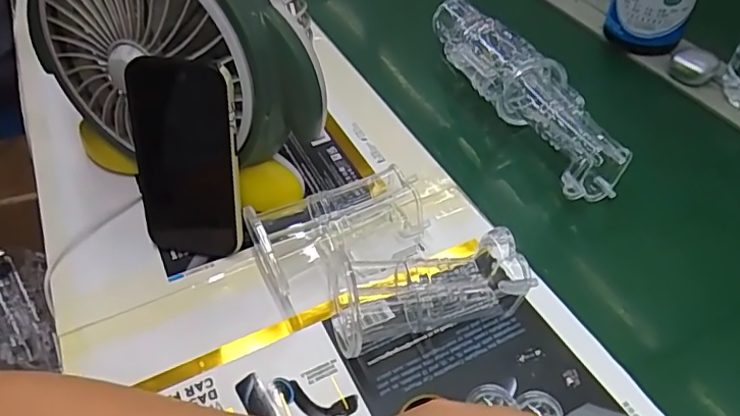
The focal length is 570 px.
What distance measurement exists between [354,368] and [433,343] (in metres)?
0.060

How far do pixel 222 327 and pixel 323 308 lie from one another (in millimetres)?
76

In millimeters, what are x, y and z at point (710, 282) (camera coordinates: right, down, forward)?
(273, 60, 455)

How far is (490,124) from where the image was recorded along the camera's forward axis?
60.6 centimetres

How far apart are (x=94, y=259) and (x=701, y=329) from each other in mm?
476

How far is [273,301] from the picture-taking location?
420 mm

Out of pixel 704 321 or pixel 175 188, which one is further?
pixel 175 188

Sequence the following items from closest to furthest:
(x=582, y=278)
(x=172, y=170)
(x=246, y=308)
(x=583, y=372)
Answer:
1. (x=583, y=372)
2. (x=246, y=308)
3. (x=582, y=278)
4. (x=172, y=170)

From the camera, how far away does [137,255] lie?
449 mm

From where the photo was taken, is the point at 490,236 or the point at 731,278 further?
the point at 731,278

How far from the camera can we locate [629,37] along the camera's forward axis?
641mm

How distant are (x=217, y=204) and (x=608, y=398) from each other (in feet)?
1.231

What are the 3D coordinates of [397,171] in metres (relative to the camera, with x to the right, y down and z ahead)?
(0.021, -0.029, 0.451)

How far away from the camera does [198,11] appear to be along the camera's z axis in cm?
38.2

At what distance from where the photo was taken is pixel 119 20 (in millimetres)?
407

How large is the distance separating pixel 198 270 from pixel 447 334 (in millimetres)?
198

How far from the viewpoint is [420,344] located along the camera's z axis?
399 millimetres

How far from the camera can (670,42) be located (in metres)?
0.642

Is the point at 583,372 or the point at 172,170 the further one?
the point at 172,170

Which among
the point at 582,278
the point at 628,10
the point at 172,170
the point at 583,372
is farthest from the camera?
the point at 628,10

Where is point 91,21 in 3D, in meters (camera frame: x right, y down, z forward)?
(-0.206, -0.138, 0.420)

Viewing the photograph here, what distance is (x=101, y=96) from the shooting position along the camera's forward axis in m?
0.474

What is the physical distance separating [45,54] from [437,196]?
351 millimetres
